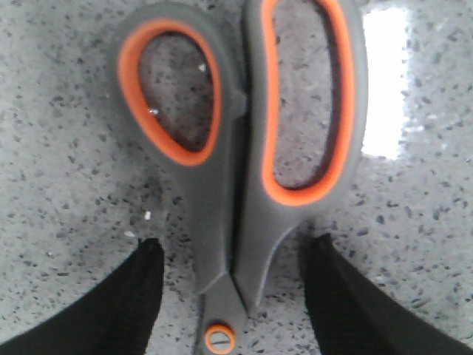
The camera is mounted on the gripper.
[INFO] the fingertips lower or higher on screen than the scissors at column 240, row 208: lower
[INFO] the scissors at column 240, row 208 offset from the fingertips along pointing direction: 0.006 m
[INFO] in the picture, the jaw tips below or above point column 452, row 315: above
